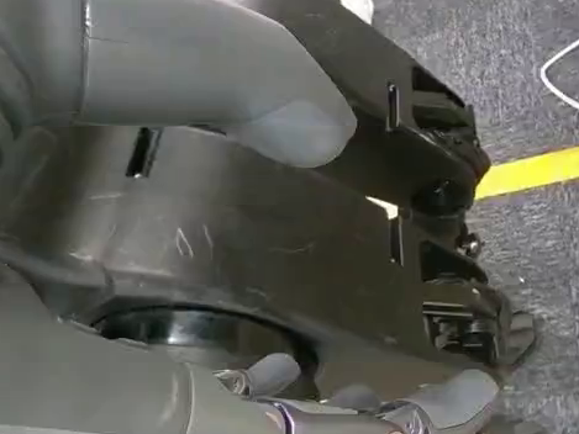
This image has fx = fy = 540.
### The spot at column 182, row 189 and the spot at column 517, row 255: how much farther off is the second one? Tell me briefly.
About 48.8 cm.

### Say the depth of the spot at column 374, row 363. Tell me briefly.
26.9 cm or so.

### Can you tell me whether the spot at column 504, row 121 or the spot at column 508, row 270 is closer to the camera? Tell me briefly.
The spot at column 508, row 270 sits closer.

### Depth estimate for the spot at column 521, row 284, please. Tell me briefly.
Depth: 71.0 cm.

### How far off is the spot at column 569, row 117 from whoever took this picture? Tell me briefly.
81.0 cm.

